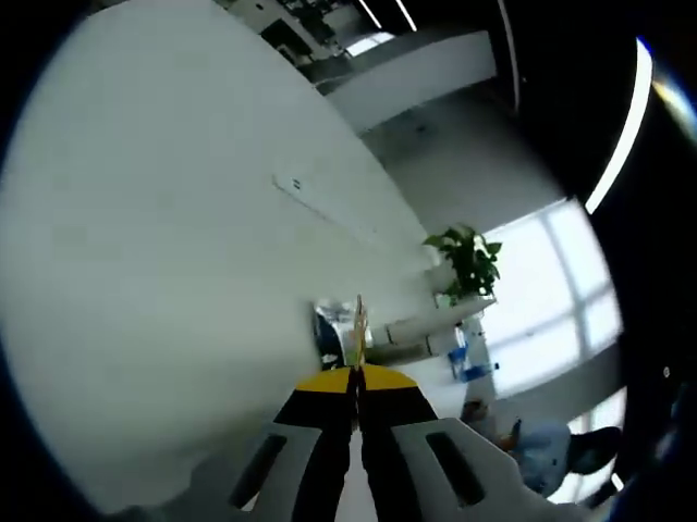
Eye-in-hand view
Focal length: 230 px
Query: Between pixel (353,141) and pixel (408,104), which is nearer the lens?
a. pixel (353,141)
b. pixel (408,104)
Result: a. pixel (353,141)
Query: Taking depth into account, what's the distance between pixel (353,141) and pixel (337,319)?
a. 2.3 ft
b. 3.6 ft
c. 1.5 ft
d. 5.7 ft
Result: a. 2.3 ft
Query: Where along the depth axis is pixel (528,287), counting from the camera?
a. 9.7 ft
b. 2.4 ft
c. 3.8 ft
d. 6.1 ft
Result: d. 6.1 ft
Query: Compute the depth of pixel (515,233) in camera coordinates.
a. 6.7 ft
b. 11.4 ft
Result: a. 6.7 ft
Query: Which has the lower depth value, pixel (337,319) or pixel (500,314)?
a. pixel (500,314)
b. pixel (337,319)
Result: b. pixel (337,319)
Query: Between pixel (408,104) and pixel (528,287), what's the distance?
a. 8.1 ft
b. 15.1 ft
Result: a. 8.1 ft
